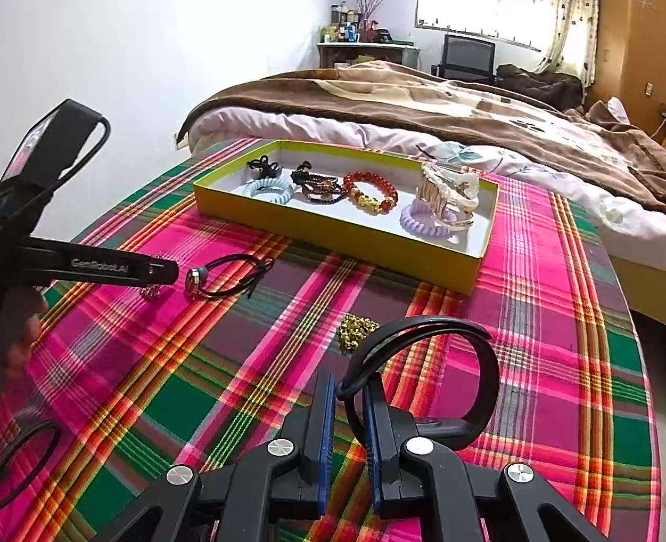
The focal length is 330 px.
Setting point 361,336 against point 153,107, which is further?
point 153,107

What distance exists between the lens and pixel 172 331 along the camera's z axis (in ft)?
0.662

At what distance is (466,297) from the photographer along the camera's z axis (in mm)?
221

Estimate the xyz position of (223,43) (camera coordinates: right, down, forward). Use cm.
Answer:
(-63.1, -131.4, 146.8)

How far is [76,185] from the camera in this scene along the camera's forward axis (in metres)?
1.036

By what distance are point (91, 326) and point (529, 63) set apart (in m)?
3.037

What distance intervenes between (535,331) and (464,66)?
275.7cm

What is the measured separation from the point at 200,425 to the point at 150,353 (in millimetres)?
68

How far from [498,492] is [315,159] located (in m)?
0.391

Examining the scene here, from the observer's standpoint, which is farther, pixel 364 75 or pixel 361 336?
pixel 364 75

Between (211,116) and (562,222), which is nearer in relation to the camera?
(562,222)

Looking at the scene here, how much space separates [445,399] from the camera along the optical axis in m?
0.161

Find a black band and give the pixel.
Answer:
[475,353]

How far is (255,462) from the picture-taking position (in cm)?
6.6

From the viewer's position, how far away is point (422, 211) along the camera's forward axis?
0.302 m

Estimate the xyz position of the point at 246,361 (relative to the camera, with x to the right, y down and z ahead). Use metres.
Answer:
(-0.052, 0.053, 0.185)

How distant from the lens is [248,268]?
0.253 m

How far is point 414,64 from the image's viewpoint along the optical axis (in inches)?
89.69
